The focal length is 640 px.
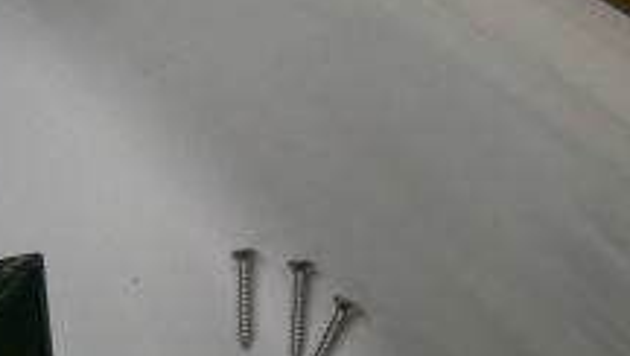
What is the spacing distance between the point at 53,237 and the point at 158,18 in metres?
0.084

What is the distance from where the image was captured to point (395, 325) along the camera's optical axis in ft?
0.488

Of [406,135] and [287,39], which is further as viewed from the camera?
[287,39]

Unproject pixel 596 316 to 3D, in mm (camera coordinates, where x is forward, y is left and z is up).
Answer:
(146, -65, -32)

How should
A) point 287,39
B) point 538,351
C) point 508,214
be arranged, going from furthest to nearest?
point 287,39
point 508,214
point 538,351

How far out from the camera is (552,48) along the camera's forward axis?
19.3cm

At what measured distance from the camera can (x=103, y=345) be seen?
150mm

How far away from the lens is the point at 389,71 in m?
0.193

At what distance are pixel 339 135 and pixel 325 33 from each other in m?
0.041

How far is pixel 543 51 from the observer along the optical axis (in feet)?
0.633

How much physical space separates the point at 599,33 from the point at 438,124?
5.9cm

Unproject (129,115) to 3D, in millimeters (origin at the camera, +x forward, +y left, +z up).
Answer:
(191, 56, 19)

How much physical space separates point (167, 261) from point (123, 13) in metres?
0.098

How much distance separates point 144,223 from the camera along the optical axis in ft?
0.555

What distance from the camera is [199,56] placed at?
20.3cm

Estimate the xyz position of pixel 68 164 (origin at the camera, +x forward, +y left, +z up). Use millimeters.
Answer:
(182, 72, 4)

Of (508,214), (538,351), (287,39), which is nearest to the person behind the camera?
(538,351)

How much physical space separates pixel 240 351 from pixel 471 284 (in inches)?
2.28

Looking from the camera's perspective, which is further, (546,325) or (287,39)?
(287,39)

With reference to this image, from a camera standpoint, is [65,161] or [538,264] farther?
[65,161]

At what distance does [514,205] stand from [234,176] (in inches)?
2.94

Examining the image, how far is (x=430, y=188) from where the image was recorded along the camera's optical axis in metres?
0.169

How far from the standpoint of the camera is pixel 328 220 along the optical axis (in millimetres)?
166
